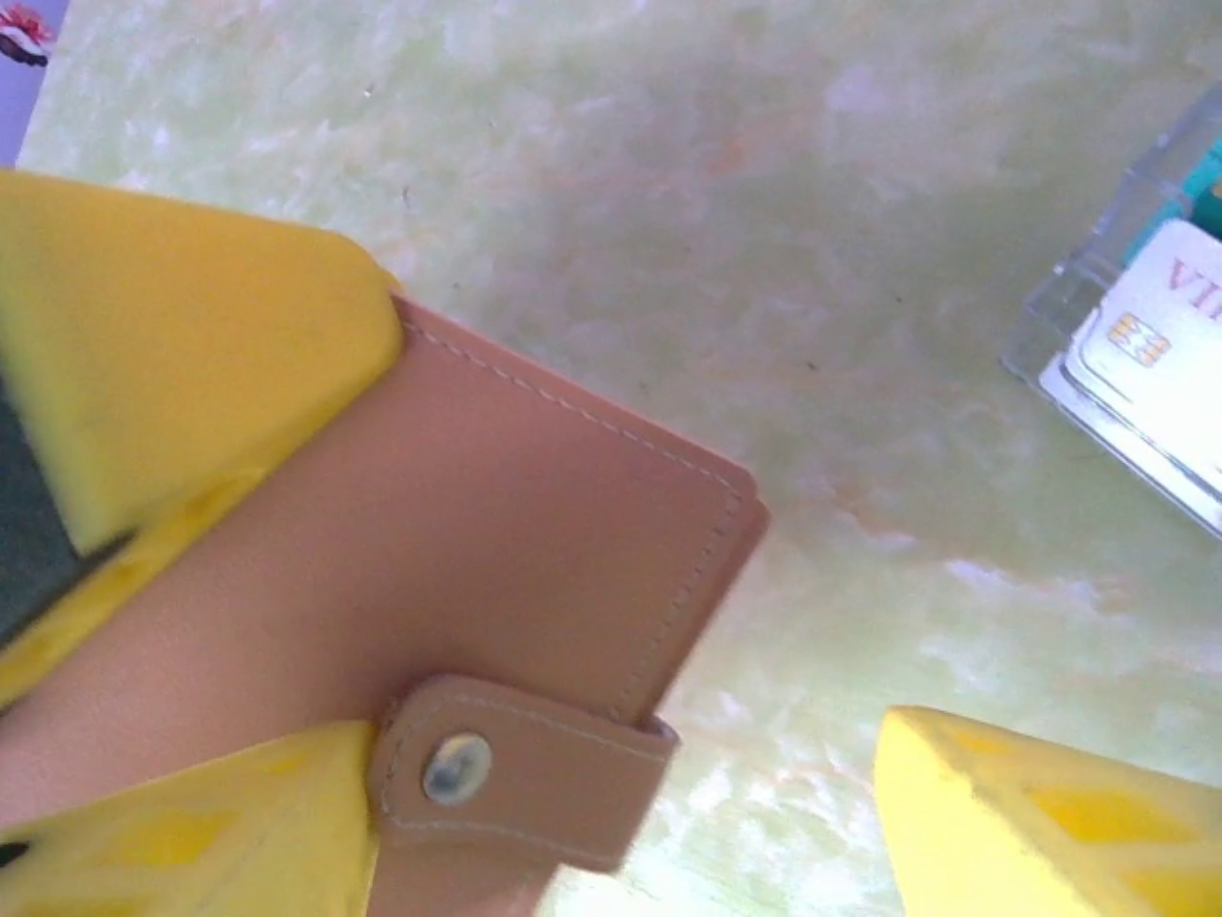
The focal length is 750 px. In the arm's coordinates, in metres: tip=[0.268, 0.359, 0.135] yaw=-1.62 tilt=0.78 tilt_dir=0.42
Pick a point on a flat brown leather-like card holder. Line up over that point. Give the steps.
Flat brown leather-like card holder: pixel (535, 556)
Where the gripper would land: (633, 749)
Offset right in the picture ≈ -0.007 m
Offset up in the picture ≈ 0.024 m
Picture right, in the arm's axes = (cos(yaw), sin(yaw)) = (cos(-1.62), sin(-1.62)) = (-0.049, -0.999)
Picture up, in the arm's axes = (-sin(yaw), cos(yaw)) = (0.999, -0.049)
Move = offset right × picture right + offset up × picture up = -0.007 × (-0.049, -0.999) + 0.024 × (0.999, -0.049) = (0.024, 0.006) m
Target = tip + move = (0.268, 0.359) + (0.024, 0.006) = (0.292, 0.365) m
Distance to move = √(0.024² + 0.006²) = 0.025 m
Lined up before the move (within 0.02 m)? 0.025 ≥ 0.02, so no
